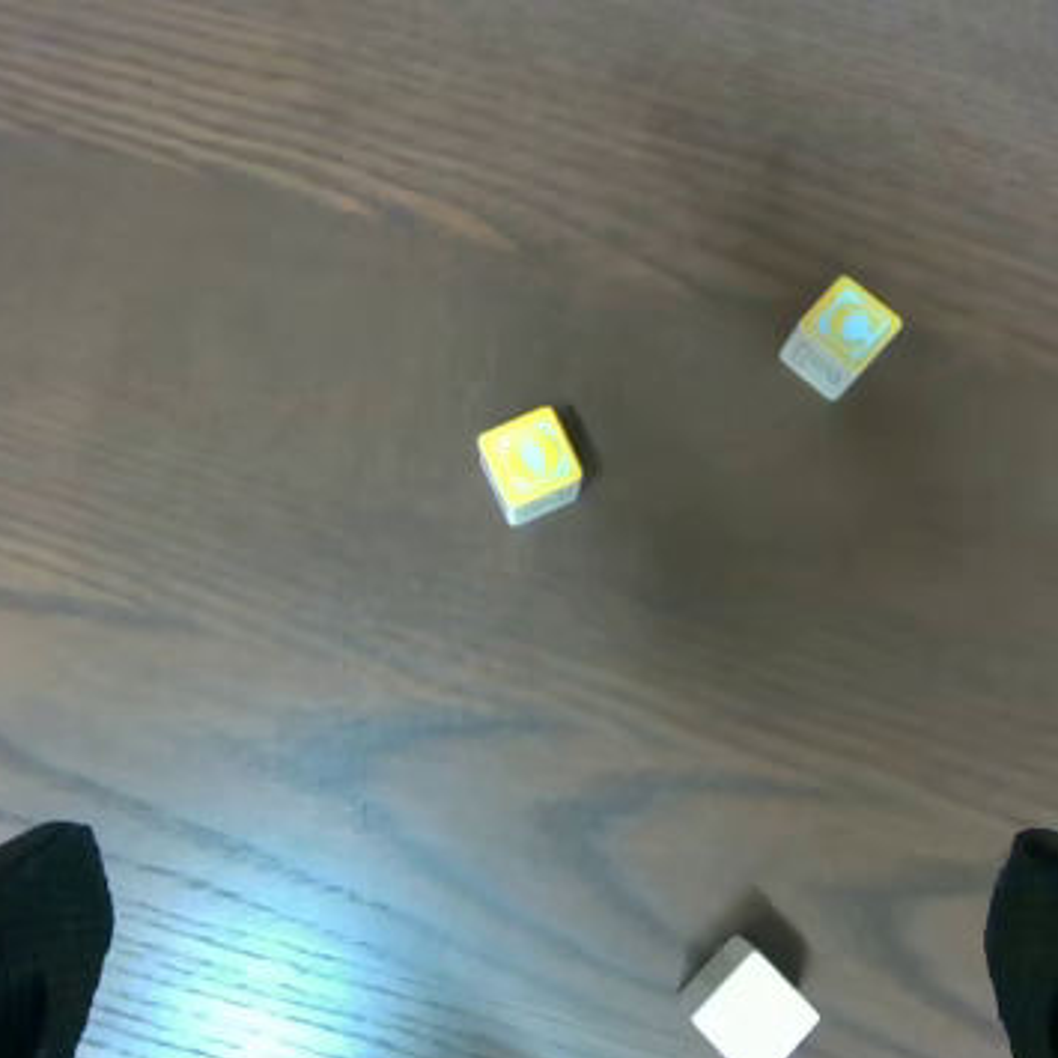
**Question:** For a two-finger grasp, how wide is the block @ (847,329)?
**Answer:** 0.039 meters

